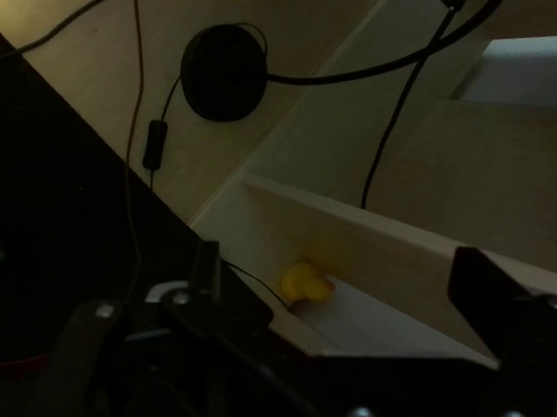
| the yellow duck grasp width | 7.1 cm |
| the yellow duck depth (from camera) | 67.0 cm |
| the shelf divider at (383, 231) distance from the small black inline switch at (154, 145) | 28.5 cm |
